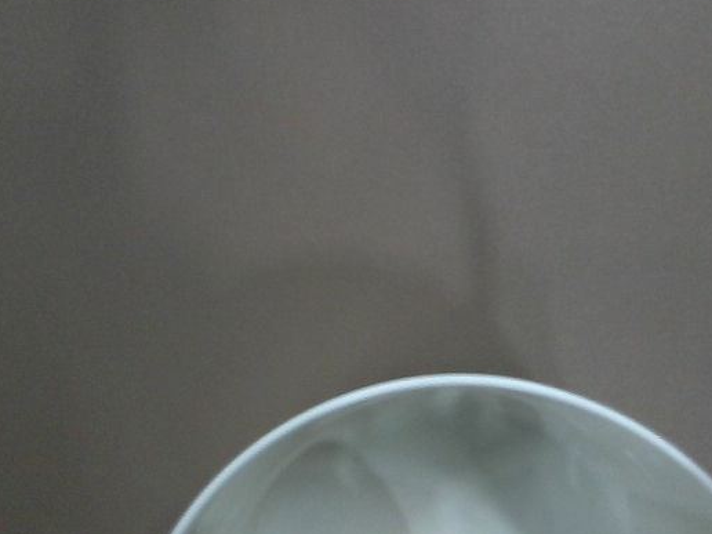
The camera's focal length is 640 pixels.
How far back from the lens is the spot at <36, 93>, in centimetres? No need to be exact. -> around 16 centimetres
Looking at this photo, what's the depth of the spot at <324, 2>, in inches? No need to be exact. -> around 6 inches
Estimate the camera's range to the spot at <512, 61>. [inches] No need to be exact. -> around 6 inches
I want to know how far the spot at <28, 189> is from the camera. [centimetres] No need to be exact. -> around 16 centimetres
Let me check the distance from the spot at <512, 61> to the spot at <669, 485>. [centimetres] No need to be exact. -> around 10 centimetres
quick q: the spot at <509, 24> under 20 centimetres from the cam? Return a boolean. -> true
